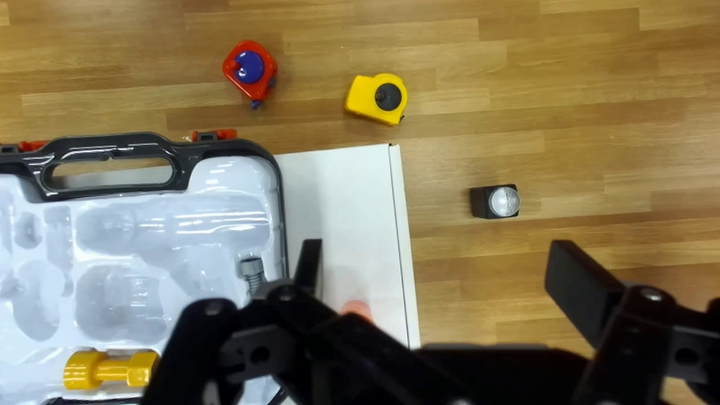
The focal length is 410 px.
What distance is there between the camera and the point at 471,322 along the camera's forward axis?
492 millimetres

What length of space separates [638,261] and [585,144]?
15.3cm

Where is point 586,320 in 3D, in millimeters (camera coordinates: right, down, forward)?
(73, 37, 133)

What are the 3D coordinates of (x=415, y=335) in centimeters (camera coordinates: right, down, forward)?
(5.2, 12.4, 39.0)

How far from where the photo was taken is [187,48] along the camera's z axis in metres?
0.48

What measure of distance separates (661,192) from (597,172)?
0.259ft

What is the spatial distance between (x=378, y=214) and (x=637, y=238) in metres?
0.33

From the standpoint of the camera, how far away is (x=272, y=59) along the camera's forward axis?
45.4 cm

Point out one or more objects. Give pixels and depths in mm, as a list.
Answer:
- yellow plastic bolt [109, 369]: 323 mm
- grey bolt [252, 272]: 331 mm

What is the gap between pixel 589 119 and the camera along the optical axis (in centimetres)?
48.1

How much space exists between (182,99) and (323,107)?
0.535 ft

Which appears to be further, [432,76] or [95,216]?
[432,76]

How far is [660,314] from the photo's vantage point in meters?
0.11

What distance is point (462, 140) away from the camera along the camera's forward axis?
0.48m

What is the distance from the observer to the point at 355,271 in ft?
1.27

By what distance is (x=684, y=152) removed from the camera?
0.48 meters

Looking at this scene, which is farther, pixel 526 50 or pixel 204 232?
pixel 526 50

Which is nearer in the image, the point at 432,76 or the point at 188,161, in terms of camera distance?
the point at 188,161
